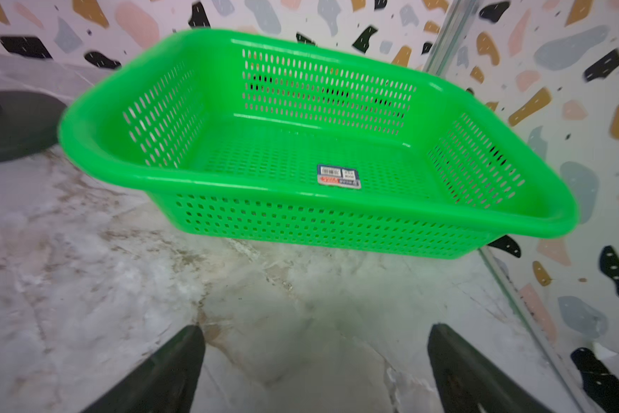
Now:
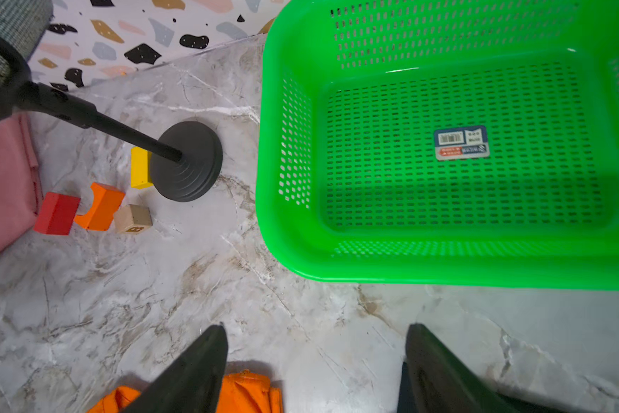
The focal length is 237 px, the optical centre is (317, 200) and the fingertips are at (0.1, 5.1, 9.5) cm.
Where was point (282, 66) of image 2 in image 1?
[180, 58]
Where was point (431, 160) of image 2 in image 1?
[313, 182]
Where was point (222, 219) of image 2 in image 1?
[8, 195]
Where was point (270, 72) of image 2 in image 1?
[162, 49]
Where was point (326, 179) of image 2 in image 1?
[204, 169]
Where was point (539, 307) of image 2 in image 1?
[419, 329]
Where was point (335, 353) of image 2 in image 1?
out of view
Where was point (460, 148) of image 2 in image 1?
[337, 179]
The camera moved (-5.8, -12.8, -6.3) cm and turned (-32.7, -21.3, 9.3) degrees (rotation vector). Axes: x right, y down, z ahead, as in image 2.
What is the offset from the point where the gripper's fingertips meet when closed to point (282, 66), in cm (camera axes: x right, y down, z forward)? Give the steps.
Match in image 1: (180, 58)
Lens distortion: small
With the camera's turn undone = (180, 58) rotated by (32.7, 21.3, -9.3) degrees = (187, -145)
Disparity in y = -145 - 66 = -211 px
Pixels from centre = -145 - 200 = -345 px
Depth = (focal length × move down - pixels from centre × move ahead) / disparity = (237 × (-12.8) - (-345) × (-6.3)) / (-211) = (-3033.6 - 2173.5) / (-211) = -5207.1 / (-211) = 24.7 cm
Right of the camera ≈ -3.7 cm
Down from the camera ≈ -13.0 cm
From the fingertips = (right, down, depth) - fingertips = (-3.7, -13.0, 24.7) - (0.1, 5.1, 9.5) = (-3.8, -18.1, 15.2) cm
Would the fingertips close on that exact spot? no
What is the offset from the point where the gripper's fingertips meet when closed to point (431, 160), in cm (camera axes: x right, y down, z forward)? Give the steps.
Match in image 1: (313, 182)
Lens distortion: small
With the camera's turn undone = (313, 182) rotated by (32.7, 21.3, -9.3) degrees = (401, 4)
Disparity in y = 4 - 160 = -156 px
Pixels from centre = 4 - 200 = -196 px
Depth = (focal length × move down - pixels from centre × move ahead) / disparity = (237 × (-12.8) - (-196) × (-6.3)) / (-156) = (-3033.6 - 1234.8) / (-156) = -4268.4 / (-156) = 27.4 cm
Right of the camera ≈ 13.1 cm
Down from the camera ≈ -4.3 cm
From the fingertips = (right, down, depth) - fingertips = (13.1, -4.3, 27.4) - (0.1, 5.1, 9.5) = (13.0, -9.4, 17.9) cm
Would the fingertips close on that exact spot? no
